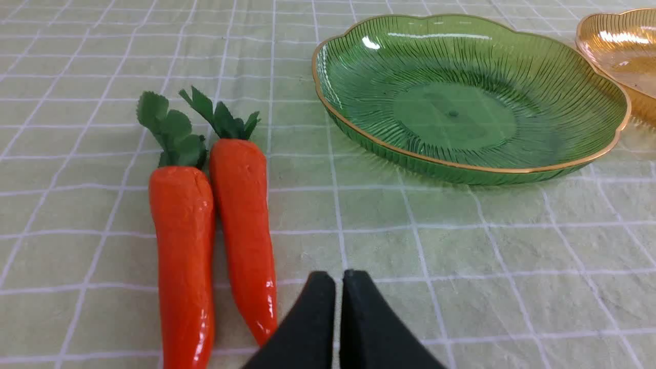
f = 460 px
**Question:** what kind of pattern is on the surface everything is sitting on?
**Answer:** a grid of pale lines

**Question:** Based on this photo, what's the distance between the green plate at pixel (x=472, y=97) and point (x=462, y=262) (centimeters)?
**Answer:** 19.6 cm

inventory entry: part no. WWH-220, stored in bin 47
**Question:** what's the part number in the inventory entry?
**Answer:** the part number is WWH-220.

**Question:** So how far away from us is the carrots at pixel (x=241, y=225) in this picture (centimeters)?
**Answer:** 25.9 cm

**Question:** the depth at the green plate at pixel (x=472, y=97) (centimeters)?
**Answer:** 41.9 cm

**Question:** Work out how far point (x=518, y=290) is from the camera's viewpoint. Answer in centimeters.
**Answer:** 26.5 cm

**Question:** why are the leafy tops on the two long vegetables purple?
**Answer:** they're green, not purple

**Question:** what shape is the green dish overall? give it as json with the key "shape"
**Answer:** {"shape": "oval"}

